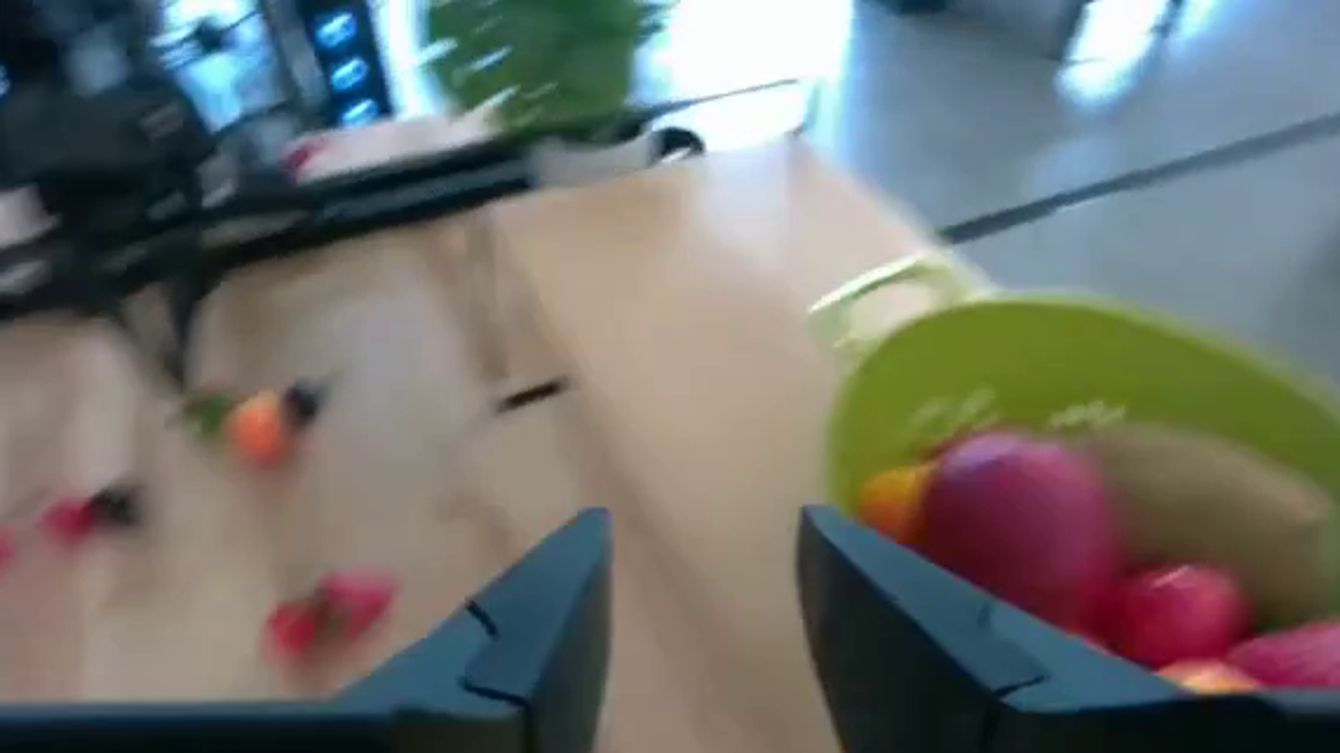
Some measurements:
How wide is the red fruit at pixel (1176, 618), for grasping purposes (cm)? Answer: 2.2 cm
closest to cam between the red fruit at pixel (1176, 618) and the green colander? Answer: the red fruit
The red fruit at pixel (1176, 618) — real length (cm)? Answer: 3.3 cm
